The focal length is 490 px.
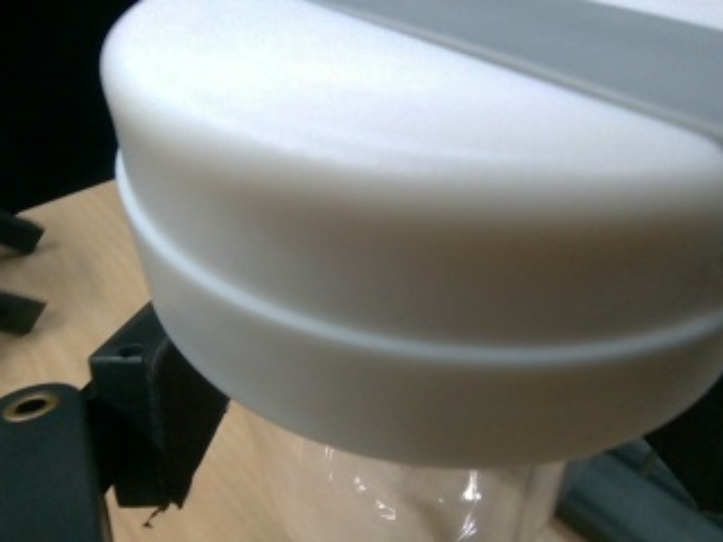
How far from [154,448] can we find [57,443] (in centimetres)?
1.5

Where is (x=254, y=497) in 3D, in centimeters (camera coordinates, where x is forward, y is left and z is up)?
(21.1, 4.6, -9.8)

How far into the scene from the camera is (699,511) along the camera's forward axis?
0.177m

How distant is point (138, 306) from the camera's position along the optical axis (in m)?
0.312

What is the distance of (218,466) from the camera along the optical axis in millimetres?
223

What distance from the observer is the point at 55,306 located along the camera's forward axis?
31.5 centimetres

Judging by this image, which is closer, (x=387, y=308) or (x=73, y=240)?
(x=387, y=308)

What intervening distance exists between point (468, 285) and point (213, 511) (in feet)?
0.680

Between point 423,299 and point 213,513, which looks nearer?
point 423,299

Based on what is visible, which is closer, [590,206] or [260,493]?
[590,206]

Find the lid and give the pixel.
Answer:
(432,226)

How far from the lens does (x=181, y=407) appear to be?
0.075 m

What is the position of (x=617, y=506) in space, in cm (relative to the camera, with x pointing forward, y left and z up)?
(18.5, -9.8, -9.0)

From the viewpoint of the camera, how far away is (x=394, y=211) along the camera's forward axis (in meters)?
0.038

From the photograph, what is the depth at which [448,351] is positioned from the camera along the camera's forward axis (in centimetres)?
4.6

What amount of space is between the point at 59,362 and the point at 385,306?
0.967 feet

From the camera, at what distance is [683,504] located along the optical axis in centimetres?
17.9

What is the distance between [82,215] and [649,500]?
42.4cm
